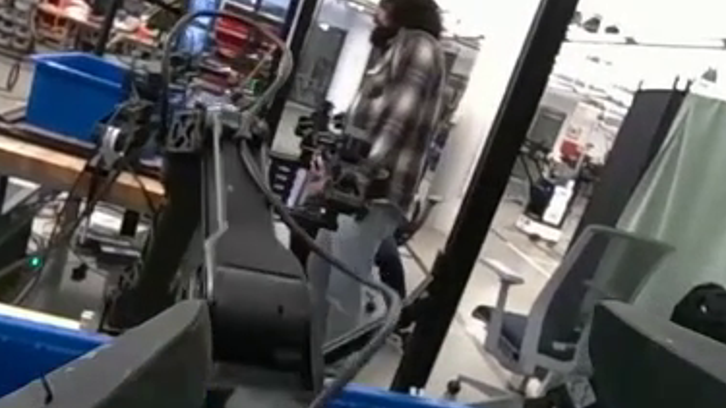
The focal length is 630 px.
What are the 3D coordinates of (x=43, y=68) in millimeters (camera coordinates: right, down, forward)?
(-955, -404, 1872)

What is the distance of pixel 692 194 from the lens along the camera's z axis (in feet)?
8.50

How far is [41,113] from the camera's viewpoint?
1891 millimetres

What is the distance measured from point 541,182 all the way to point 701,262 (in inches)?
103.48

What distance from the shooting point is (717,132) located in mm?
2593

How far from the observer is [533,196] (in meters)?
5.11

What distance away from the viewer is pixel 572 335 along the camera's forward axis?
242.1 centimetres

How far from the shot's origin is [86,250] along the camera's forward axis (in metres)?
2.65

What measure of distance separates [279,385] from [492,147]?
496mm

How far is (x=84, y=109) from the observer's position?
6.176 ft

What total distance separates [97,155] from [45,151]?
156 mm

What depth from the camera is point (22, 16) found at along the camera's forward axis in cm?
508.7

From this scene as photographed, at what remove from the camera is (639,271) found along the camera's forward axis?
2.47 m

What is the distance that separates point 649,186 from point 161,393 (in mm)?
2906

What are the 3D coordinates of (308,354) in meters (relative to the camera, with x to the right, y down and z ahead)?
(-0.031, 0.087, 0.360)

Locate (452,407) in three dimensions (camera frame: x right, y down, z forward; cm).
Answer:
(8.4, 19.2, 58.5)
